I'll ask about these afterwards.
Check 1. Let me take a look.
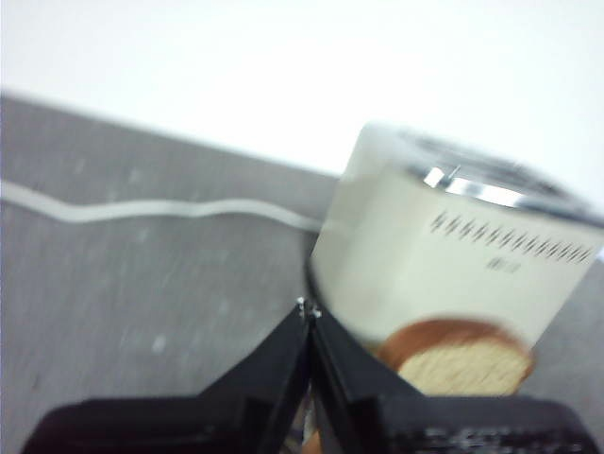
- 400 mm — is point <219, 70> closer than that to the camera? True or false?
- False.
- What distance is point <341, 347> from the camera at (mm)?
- 99 mm.
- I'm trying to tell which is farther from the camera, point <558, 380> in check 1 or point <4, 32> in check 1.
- Point <4, 32> in check 1.
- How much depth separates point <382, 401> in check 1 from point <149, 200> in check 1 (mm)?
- 468 mm.
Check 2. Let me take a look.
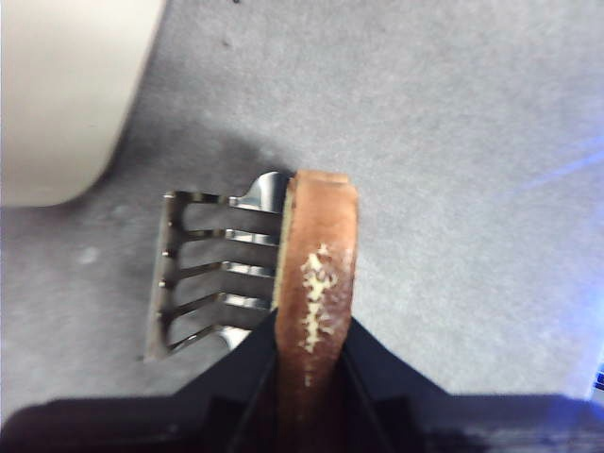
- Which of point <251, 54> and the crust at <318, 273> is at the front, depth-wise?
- The crust at <318, 273>.
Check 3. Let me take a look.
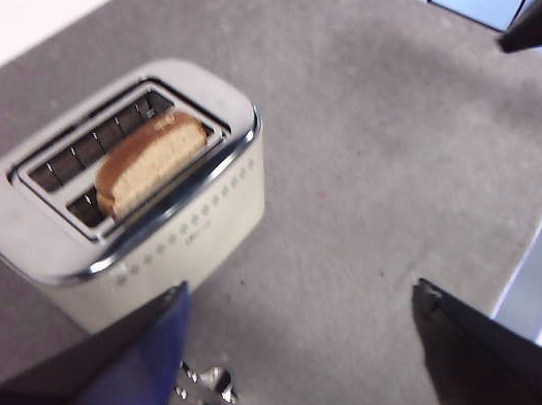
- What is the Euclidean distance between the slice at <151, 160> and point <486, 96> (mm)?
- 550 mm.
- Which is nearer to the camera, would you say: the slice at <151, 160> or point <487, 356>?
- Point <487, 356>.
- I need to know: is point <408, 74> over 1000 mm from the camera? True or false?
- False.
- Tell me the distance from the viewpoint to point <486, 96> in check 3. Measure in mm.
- 713 mm.
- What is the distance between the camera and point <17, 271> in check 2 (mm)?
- 270 mm.
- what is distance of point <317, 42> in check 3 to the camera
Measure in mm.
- 788 mm.
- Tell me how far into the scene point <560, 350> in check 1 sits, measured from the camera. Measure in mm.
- 535 mm.
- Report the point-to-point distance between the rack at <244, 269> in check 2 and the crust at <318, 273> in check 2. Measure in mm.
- 170 mm.
